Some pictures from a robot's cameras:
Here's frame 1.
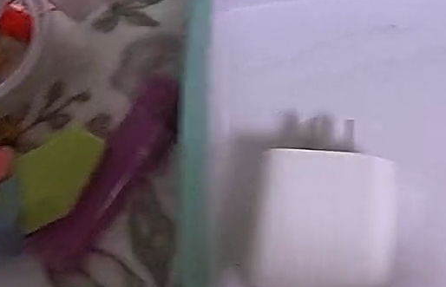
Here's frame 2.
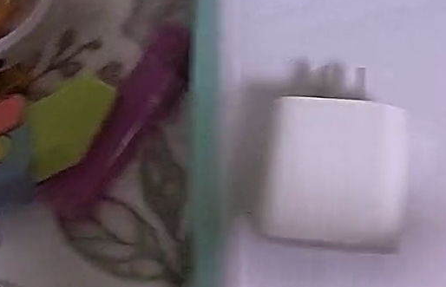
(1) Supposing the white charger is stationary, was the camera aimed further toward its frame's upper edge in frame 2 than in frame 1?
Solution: no
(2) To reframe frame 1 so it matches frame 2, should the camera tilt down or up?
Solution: down
